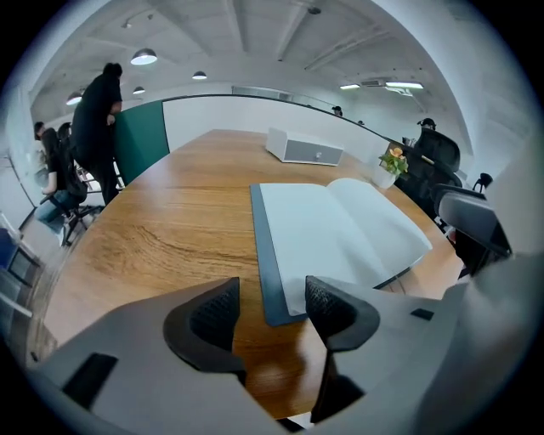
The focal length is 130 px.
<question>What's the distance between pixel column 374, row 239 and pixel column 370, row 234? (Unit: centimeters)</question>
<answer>1 centimeter</answer>
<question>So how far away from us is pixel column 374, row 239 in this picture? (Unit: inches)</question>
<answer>6 inches</answer>
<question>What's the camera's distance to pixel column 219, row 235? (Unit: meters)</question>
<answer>0.15 meters</answer>
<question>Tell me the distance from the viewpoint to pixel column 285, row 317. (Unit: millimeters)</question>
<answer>90 millimeters</answer>
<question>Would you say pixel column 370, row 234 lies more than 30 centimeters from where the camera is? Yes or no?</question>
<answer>no</answer>
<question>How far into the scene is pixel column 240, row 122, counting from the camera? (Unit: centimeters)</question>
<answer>71 centimeters</answer>
